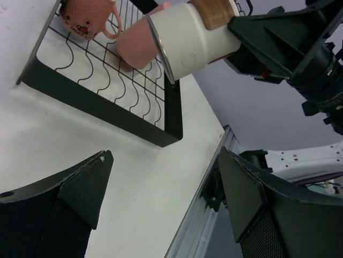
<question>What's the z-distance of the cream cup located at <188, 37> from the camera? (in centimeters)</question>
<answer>20.4 cm</answer>
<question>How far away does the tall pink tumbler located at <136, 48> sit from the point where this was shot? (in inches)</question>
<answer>16.2 in</answer>
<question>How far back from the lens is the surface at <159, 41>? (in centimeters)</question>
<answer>20.4 cm</answer>
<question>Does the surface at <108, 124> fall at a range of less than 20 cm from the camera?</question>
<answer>no</answer>
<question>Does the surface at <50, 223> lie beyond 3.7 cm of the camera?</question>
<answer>yes</answer>
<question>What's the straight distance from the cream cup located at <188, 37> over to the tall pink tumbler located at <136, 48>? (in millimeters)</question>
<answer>237 mm</answer>
